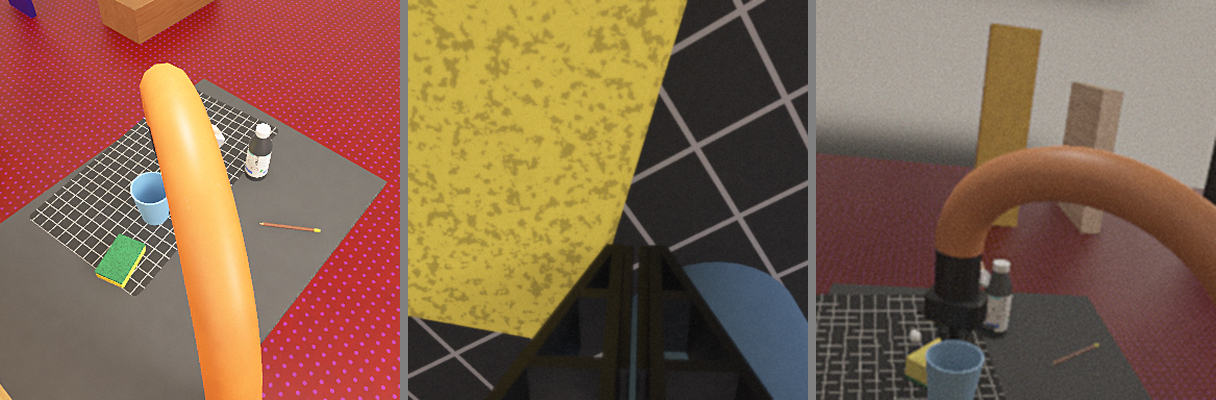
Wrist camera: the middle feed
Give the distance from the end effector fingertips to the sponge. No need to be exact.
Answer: around 4 centimetres
